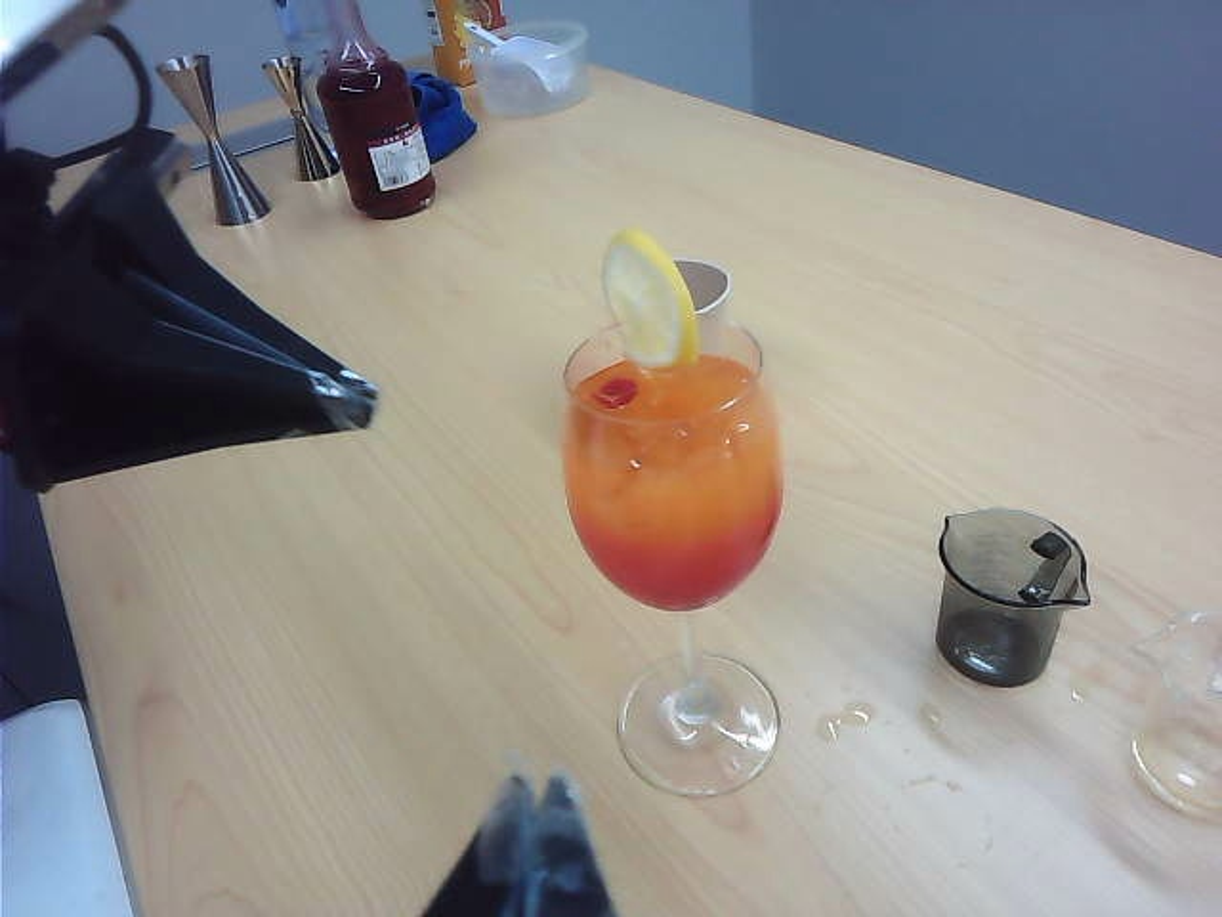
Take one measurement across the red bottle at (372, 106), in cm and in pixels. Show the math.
Real size: about 8.3 cm
Endpoints: (328, 120), (410, 95)
Size in the image = sqrt((410 - 328)^2 + (120 - 95)^2) = 86 px
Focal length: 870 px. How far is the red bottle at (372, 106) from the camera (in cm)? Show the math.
Depth = focal length * real size / size in the image = 870 * 8.3 / 86 = 84.0 cm
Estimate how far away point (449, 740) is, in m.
0.412
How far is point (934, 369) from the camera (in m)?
0.593
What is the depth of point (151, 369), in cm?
21.3
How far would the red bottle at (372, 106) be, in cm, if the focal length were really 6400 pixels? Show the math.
Depth = focal length * real size / size in the image = 6400 * 8.3 / 86 = 617.7 cm
